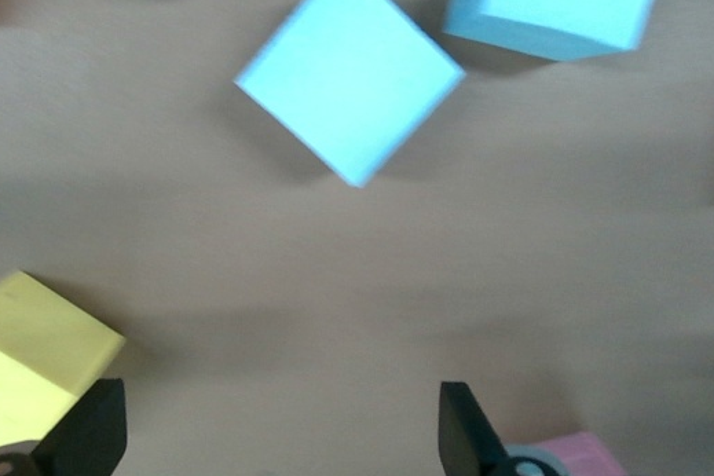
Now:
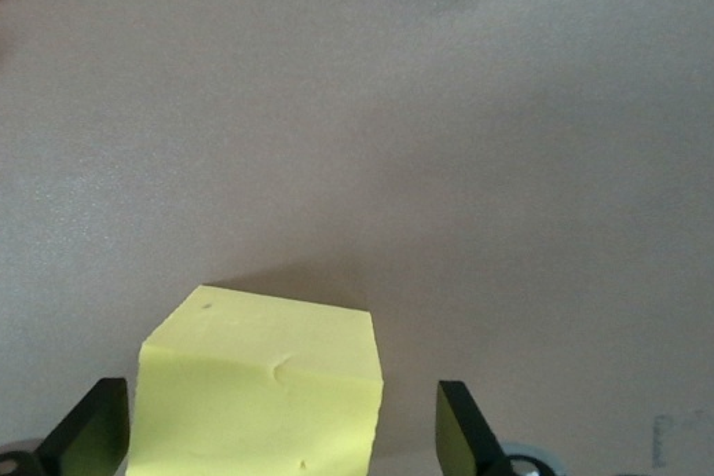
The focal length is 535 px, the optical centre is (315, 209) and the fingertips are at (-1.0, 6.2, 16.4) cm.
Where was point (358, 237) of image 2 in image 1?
[135, 291]
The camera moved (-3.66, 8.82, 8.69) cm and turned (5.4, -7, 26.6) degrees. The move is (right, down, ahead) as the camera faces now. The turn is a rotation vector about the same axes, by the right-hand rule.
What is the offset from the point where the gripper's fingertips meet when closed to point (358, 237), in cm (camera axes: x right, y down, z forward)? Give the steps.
In image 1: (135, 291)
Lens distortion: small
Corrected for the turn = (135, 291) rotated by (-5.4, 7, -26.6) degrees = (266, 396)
Parallax in y = 396 − 237 = 159 px
Pixels from centre = 396 − 209 = 187 px
Depth = (focal length × move down − pixels from centre × move ahead) ÷ parallax = (535 × 8.82 − 187 × 8.69) ÷ 159 = (4718.7 − 1625.03) ÷ 159 = 3093.67 ÷ 159 = 19.5 cm
Right of the camera = (x − centre x) × depth ÷ focal length = (358 − 315) × 19.5 ÷ 535 = 1.6 cm
Down from the camera = (y − centre y) × depth ÷ focal length = (237 − 209) × 19.5 ÷ 535 = 1.0 cm
From the fingertips = (right, down, depth) − fingertips = (1.6, 1.0, 19.5) − (-1.0, 6.2, 16.4) = (2.6, -5.2, 3.1) cm
If I closed now, would that point be between the fingertips? no
